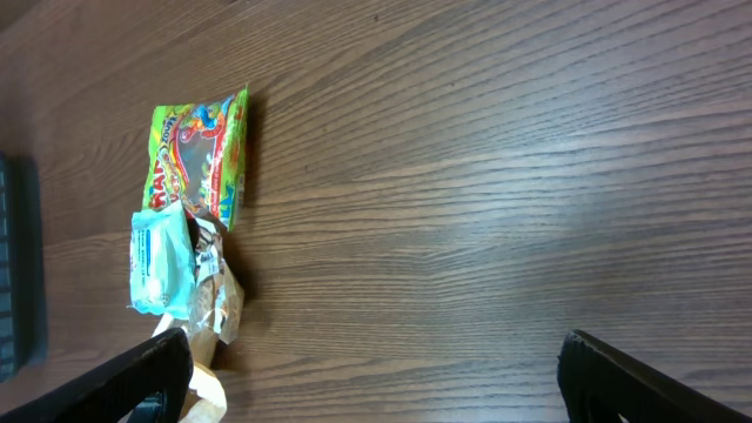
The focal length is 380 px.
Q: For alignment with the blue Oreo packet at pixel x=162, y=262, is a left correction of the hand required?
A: yep
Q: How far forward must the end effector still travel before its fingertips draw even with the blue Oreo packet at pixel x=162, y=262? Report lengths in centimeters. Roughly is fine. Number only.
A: 27
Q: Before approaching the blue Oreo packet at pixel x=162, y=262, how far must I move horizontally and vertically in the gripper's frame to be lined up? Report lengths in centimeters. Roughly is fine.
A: 22 to the left / 15 down
